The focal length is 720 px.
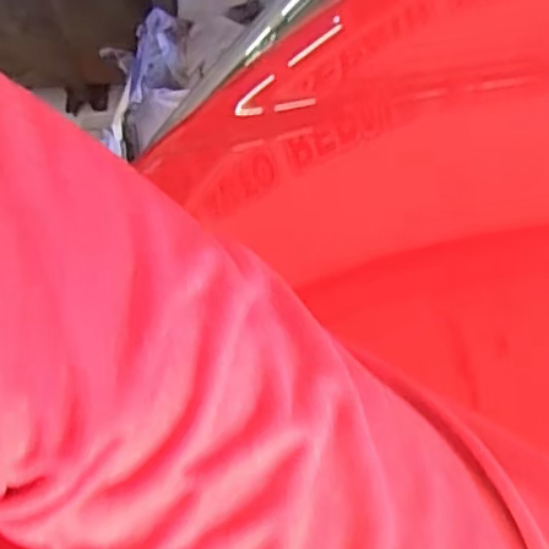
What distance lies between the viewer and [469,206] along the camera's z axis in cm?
162.1

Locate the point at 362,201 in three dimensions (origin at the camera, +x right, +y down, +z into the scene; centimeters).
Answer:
(20.0, -15.9, 162.2)

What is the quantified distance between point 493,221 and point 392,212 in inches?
9.00

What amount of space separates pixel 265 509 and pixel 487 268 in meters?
1.514

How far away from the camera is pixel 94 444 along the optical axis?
169mm

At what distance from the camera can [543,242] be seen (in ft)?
5.172

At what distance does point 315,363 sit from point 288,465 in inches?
1.26

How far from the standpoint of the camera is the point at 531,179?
1.584 m

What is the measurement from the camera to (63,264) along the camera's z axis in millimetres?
162

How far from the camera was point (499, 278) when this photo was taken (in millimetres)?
1615

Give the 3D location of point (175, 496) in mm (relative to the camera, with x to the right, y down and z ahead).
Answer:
(-25, 57, 185)

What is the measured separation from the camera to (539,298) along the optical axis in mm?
1594

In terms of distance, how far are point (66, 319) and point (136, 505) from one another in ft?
0.183

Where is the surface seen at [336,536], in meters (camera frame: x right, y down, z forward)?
(0.017, 0.072, 0.192)

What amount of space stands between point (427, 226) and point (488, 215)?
0.461 ft

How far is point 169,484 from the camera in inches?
7.22

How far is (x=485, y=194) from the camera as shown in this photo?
161.4 cm
